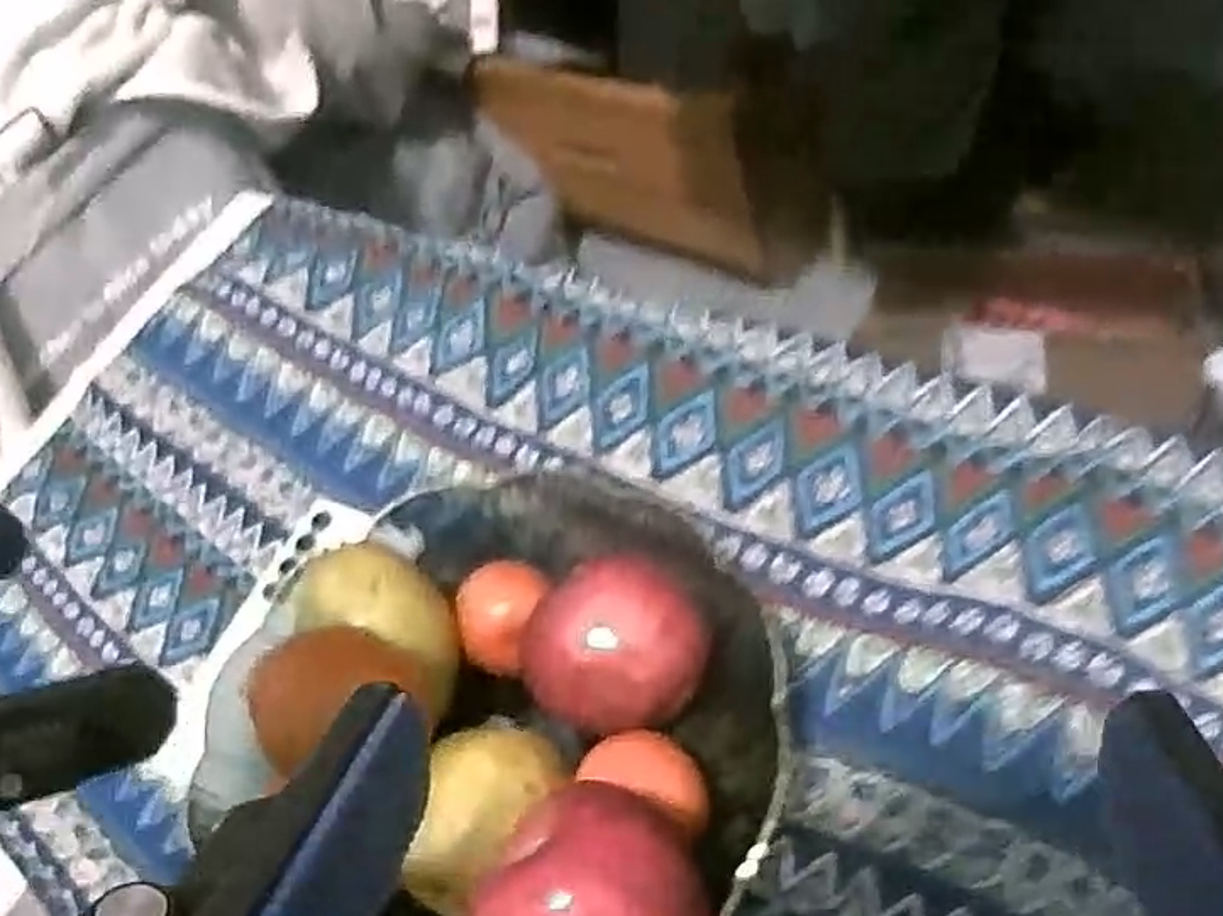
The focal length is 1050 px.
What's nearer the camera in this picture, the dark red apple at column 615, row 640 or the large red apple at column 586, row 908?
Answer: large red apple
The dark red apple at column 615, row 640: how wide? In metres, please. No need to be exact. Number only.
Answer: 0.06
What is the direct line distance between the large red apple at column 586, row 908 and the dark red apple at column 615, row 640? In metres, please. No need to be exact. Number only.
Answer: 0.11
